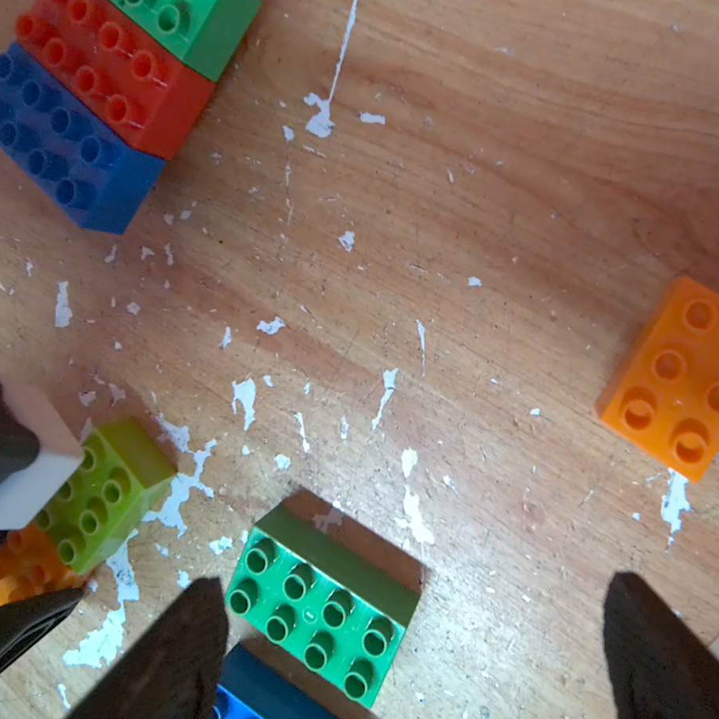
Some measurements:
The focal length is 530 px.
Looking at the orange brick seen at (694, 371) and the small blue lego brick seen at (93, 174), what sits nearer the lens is the orange brick.
